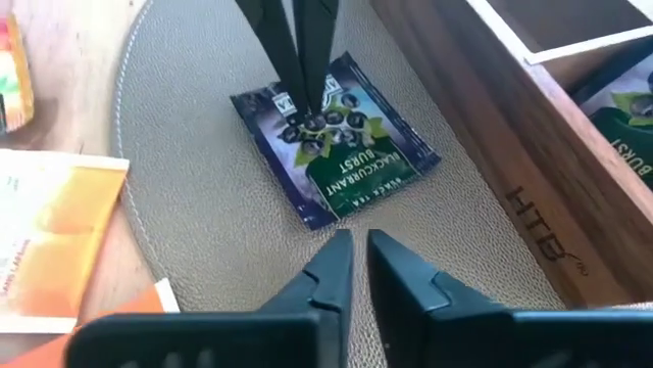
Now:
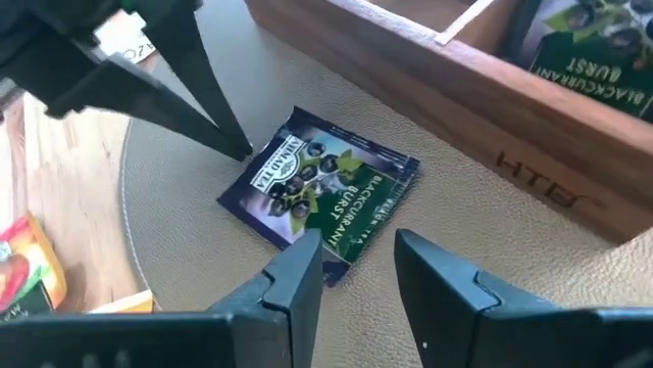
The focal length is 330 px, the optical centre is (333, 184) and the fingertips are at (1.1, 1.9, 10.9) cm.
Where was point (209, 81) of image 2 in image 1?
out of view
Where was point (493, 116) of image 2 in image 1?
[537, 150]
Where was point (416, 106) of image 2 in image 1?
[462, 112]
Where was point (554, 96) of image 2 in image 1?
[608, 157]
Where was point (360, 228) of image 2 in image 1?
[361, 191]
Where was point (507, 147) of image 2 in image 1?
[529, 185]
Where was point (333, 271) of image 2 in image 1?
[318, 216]
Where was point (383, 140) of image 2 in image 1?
[413, 126]
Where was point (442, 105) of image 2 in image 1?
[490, 120]
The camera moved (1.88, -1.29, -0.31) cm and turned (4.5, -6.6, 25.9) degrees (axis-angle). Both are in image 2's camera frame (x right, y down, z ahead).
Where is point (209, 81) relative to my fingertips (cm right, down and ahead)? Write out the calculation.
Same point in image 1: out of view, so can't triangulate
Estimated depth ≈ 14.3 cm
Right of the camera = (x - centre x) × depth / focal length = (209 - 333) × 14.3 / 330 = -5.4 cm
Down from the camera = (y - centre y) × depth / focal length = (81 - 184) × 14.3 / 330 = -4.5 cm
Offset = (right, down, depth) - fingertips = (-5.4, -4.5, 14.3) - (1.1, 1.9, 10.9) = (-6.5, -6.4, 3.4) cm
If I closed now, would that point be between the fingertips? no
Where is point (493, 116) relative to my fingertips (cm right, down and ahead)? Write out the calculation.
Same point in image 1: (537, 150)
Lens distortion: small
With the camera's turn undone = (537, 150) rotated by (-4.5, 6.6, -25.9) degrees = (556, 74)
Disparity in x = 556 - 493 = 63 px
Pixels from centre = 556 - 333 = 223 px
Depth = (focal length × move right - pixels from centre × move ahead) / disparity = (330 × 1.88 - 223 × (-0.31)) / 63 = (620.4 - (-69.13)) / 63 = 689.53 / 63 = 10.9 cm
Right of the camera = (x - centre x) × depth / focal length = (493 - 333) × 10.9 / 330 = 5.3 cm
Down from the camera = (y - centre y) × depth / focal length = (116 - 184) × 10.9 / 330 = -2.2 cm
Offset = (right, down, depth) - fingertips = (5.3, -2.2, 10.9) - (1.1, 1.9, 10.9) = (4.2, -4.1, 0.0) cm
If I closed now, would that point be between the fingertips? no
